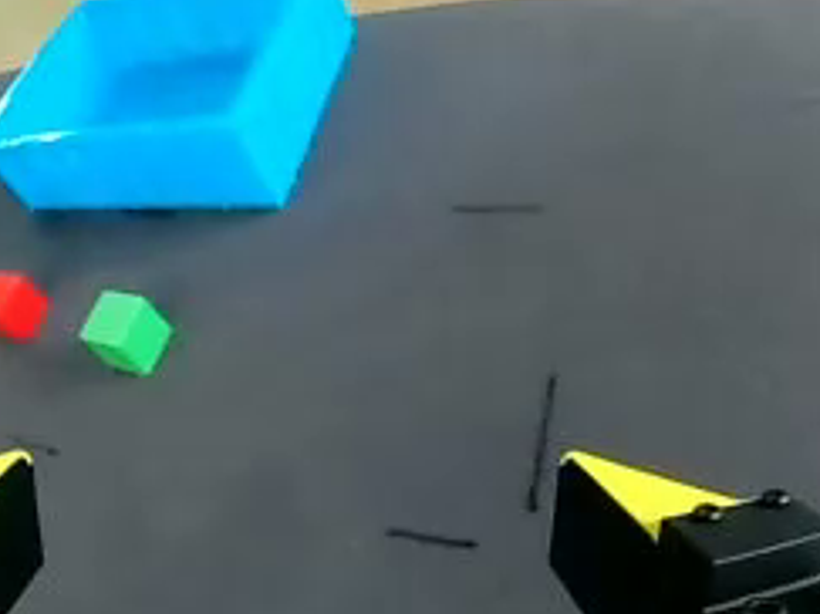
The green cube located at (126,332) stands 3 centimeters high.
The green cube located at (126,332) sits 35 centimeters from the camera.
